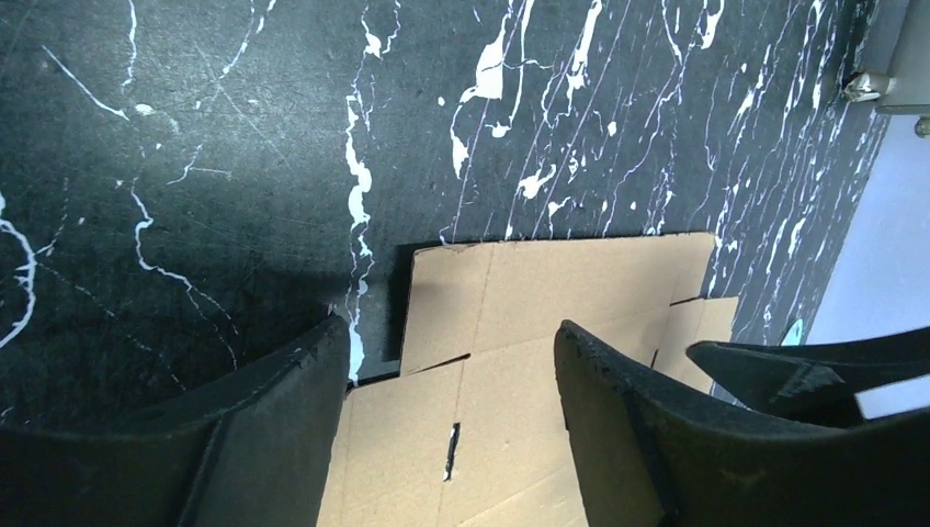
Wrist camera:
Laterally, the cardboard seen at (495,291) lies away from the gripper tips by 0.7 in to the right.
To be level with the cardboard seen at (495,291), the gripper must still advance 1.4 in.
